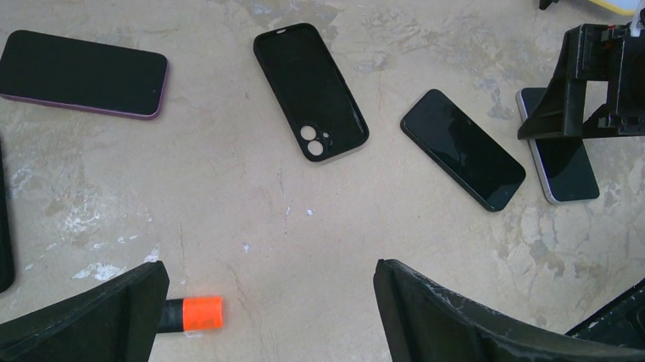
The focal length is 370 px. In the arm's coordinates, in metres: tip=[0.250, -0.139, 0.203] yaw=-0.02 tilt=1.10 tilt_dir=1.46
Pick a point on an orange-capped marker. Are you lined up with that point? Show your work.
Orange-capped marker: at (194, 313)
Where the gripper would land if it went straight down: (246, 288)
Error right in the image ≈ -0.044 m
Error up in the image ≈ -0.021 m
Image right, in the arm's axes = (cos(yaw), sin(yaw)) = (cos(-0.02), sin(-0.02)) = (1.000, -0.020)
Image up, in the arm's axes = (-sin(yaw), cos(yaw)) = (0.020, 1.000)
Move = error right × image right + error up × image up = -0.044 × (1.000, -0.020) + (-0.021) × (0.020, 1.000) = (-0.044, -0.020) m
New position = tip + move = (0.250, -0.139) + (-0.044, -0.020) = (0.206, -0.159) m
Length of the move = √((-0.044)² + (-0.020)²) = 0.048 m
Lined up (within 0.02 m)? 0.048 ≥ 0.02, so no
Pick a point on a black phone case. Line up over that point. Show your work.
Black phone case: at (314, 96)
Where the gripper would land if it went straight down: (246, 288)
Error right in the image ≈ 0.064 m
Error up in the image ≈ 0.198 m
Image right, in the arm's axes = (cos(yaw), sin(yaw)) = (cos(-0.02), sin(-0.02)) = (1.000, -0.020)
Image up, in the arm's axes = (-sin(yaw), cos(yaw)) = (0.020, 1.000)
Move = error right × image right + error up × image up = 0.064 × (1.000, -0.020) + 0.198 × (0.020, 1.000) = (0.068, 0.197) m
New position = tip + move = (0.250, -0.139) + (0.068, 0.197) = (0.318, 0.058) m
Length of the move = √(0.068² + 0.197²) = 0.208 m
Already lined up (within 0.02 m)? 0.208 ≥ 0.02, so no
